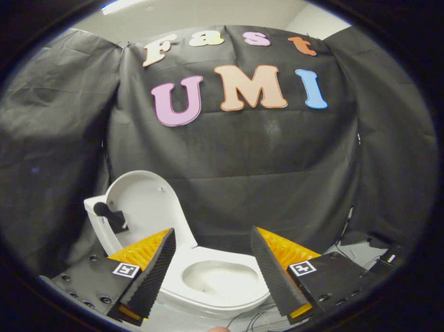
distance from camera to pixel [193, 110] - 72.9 centimetres.
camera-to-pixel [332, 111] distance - 68.6 centimetres.
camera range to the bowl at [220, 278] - 41.8 centimetres.
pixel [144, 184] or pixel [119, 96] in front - Pixel [144, 184].
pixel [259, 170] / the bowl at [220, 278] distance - 58.4 centimetres.
